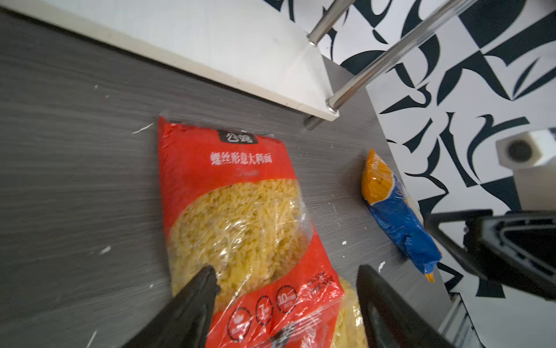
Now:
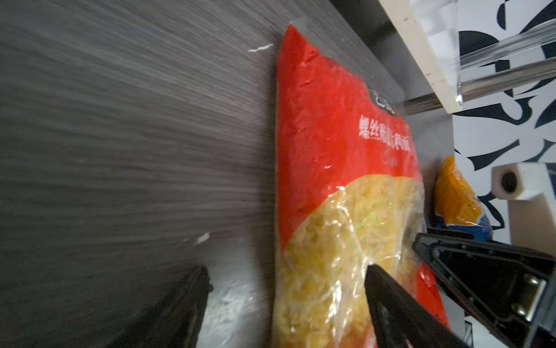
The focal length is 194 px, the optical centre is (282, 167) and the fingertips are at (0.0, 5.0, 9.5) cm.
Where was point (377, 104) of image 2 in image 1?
[229, 141]
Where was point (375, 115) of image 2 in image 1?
[225, 149]
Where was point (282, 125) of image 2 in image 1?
[160, 171]
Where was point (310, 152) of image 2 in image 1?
[172, 184]
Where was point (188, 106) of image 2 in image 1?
[88, 176]
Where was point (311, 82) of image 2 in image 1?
[170, 144]
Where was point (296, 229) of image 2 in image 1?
[169, 232]
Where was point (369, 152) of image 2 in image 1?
[220, 173]
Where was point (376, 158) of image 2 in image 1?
[229, 175]
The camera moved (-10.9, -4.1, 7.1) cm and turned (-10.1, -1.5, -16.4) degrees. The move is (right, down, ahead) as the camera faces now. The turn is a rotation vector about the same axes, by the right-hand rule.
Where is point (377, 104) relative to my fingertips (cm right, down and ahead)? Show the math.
In image 1: (229, 141)
Lens distortion: small
Corrected for the turn = (229, 141) rotated by (10.1, 1.5, 16.4) degrees = (247, 92)
Shift in x = 247 - 377 = -130 px
Pixels from centre = 247 - 282 = -35 px
Depth = (focal length * move right - pixels from centre * move ahead) / shift = (194 * (-10.9) - (-35) * 7.1) / (-130) = (-2114.6 - (-248.5)) / (-130) = -1866.1 / (-130) = 14.4 cm
Right of the camera: about 7.0 cm
Down from the camera: about -4.3 cm
From the fingertips = (right, down, depth) - fingertips = (7.0, -4.3, 14.4) - (0.0, 5.0, 9.5) = (7.0, -9.3, 4.9) cm
Would the fingertips close on that exact spot? no
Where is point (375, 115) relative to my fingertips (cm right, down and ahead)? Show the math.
In image 1: (225, 149)
Lens distortion: small
Corrected for the turn = (225, 149) rotated by (10.1, 1.5, 16.4) degrees = (241, 99)
Shift in x = 241 - 375 = -134 px
Pixels from centre = 241 - 282 = -41 px
Depth = (focal length * move right - pixels from centre * move ahead) / shift = (194 * (-10.9) - (-41) * 7.1) / (-134) = (-2114.6 - (-291.1)) / (-134) = -1823.5 / (-134) = 13.6 cm
Right of the camera: about 6.4 cm
Down from the camera: about -3.4 cm
From the fingertips = (right, down, depth) - fingertips = (6.4, -3.4, 13.6) - (0.0, 5.0, 9.5) = (6.4, -8.4, 4.1) cm
Would the fingertips close on that exact spot? no
